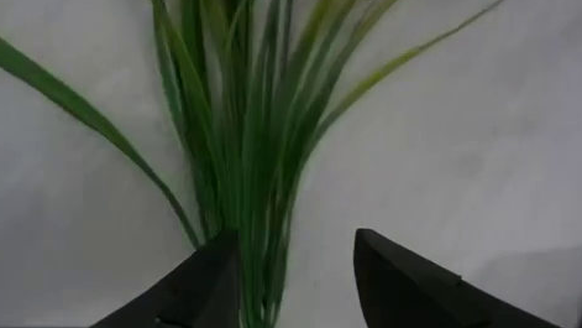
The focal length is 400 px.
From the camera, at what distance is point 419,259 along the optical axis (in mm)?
87

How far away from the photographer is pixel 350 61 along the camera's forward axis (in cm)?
15.6

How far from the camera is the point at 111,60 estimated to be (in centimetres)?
12.4

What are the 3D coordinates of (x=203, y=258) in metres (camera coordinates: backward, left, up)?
(-0.083, 0.019, -0.020)

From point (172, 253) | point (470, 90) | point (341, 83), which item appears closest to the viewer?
point (172, 253)

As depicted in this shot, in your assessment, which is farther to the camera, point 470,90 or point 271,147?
point 470,90

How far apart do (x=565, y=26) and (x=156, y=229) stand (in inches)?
8.38

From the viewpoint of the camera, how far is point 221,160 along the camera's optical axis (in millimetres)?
130

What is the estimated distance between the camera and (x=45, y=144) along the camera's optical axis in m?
0.12

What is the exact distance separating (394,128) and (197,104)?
0.08 m

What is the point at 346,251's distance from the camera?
0.527ft

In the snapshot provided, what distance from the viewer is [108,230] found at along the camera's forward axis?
0.411 ft

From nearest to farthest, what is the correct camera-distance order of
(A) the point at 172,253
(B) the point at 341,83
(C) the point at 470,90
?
(A) the point at 172,253, (B) the point at 341,83, (C) the point at 470,90

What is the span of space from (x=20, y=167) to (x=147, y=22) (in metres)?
0.06

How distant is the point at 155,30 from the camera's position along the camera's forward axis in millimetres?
128

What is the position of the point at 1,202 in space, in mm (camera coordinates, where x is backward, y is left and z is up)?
(-113, 87, -11)

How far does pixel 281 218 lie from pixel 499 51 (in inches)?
5.11

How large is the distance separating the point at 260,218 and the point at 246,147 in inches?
0.97

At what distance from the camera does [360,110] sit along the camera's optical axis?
16.0 centimetres

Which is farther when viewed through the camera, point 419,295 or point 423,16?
point 423,16

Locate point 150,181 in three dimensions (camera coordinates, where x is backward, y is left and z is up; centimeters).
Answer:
(-13.0, 4.7, -0.6)

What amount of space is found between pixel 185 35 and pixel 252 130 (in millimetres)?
37
